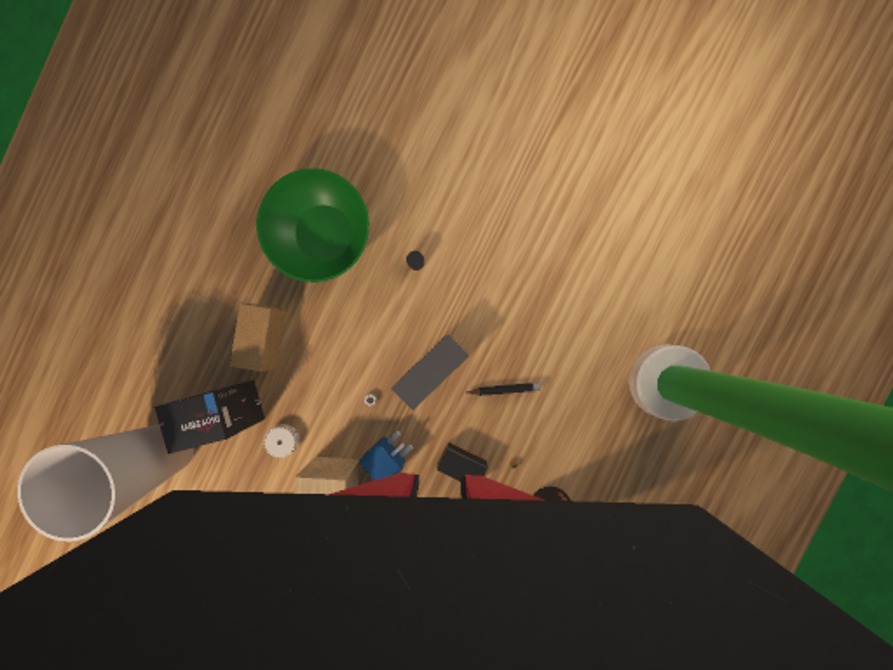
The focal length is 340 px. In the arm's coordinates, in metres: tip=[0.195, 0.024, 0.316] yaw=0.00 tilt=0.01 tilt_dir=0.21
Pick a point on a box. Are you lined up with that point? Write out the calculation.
Box: pixel (257, 337)
Where the gripper would land: (444, 378)
Gap right in the picture ~ -0.212 m
Gap up in the picture ~ 0.048 m
Picture right, in the arm's axes = (cos(yaw), sin(yaw)) = (cos(0.00), sin(0.00)) = (1.000, 0.000)
Picture up, in the arm's axes = (-sin(yaw), cos(yaw)) = (0.000, 1.000)
Move = gap right * picture right + gap up * picture up = -0.212 * (1.000, 0.000) + 0.048 * (0.000, 1.000) = (-0.212, 0.048) m
Target = tip + move = (0.195, 0.024) + (-0.212, 0.048) = (-0.017, 0.072) m
Distance to move = sqrt((-0.212)**2 + 0.048**2) = 0.217 m
Lined up (within 0.02 m)? 0.217 >= 0.02, so no
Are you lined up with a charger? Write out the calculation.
Charger: pixel (384, 458)
Where the gripper would land: (444, 378)
Gap right in the picture ~ -0.067 m
Gap up in the picture ~ -0.088 m
Picture right, in the arm's axes = (cos(yaw), sin(yaw)) = (cos(0.00), sin(0.00)) = (1.000, 0.000)
Picture up, in the arm's axes = (-sin(yaw), cos(yaw)) = (0.000, 1.000)
Move = gap right * picture right + gap up * picture up = -0.067 * (1.000, 0.000) + (-0.088) * (0.000, 1.000) = (-0.067, -0.088) m
Target = tip + move = (0.195, 0.024) + (-0.067, -0.088) = (0.128, -0.064) m
Distance to move = sqrt((-0.067)**2 + (-0.088)**2) = 0.111 m
Lined up (within 0.02 m)? 0.111 >= 0.02, so no
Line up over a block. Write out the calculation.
Block: pixel (429, 372)
Where the gripper would land: (444, 378)
Gap right in the picture ~ -0.017 m
Gap up in the picture ~ 0.012 m
Picture right, in the arm's axes = (cos(yaw), sin(yaw)) = (cos(0.00), sin(0.00)) = (1.000, 0.000)
Picture up, in the arm's axes = (-sin(yaw), cos(yaw)) = (0.000, 1.000)
Move = gap right * picture right + gap up * picture up = -0.017 * (1.000, 0.000) + 0.012 * (0.000, 1.000) = (-0.017, 0.012) m
Target = tip + move = (0.195, 0.024) + (-0.017, 0.012) = (0.178, 0.036) m
Distance to move = sqrt((-0.017)**2 + 0.012**2) = 0.021 m
Lined up before moving (within 0.02 m)? 0.021 >= 0.02, so no
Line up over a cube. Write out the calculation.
Cube: pixel (327, 475)
Where the gripper would land: (444, 378)
Gap right in the picture ~ -0.128 m
Gap up in the picture ~ -0.102 m
Picture right, in the arm's axes = (cos(yaw), sin(yaw)) = (cos(0.00), sin(0.00)) = (1.000, 0.000)
Picture up, in the arm's axes = (-sin(yaw), cos(yaw)) = (0.000, 1.000)
Move = gap right * picture right + gap up * picture up = -0.128 * (1.000, 0.000) + (-0.102) * (0.000, 1.000) = (-0.128, -0.102) m
Target = tip + move = (0.195, 0.024) + (-0.128, -0.102) = (0.067, -0.078) m
Distance to move = sqrt((-0.128)**2 + (-0.102)**2) = 0.164 m
Lined up before moving (within 0.02 m)? 0.164 >= 0.02, so no
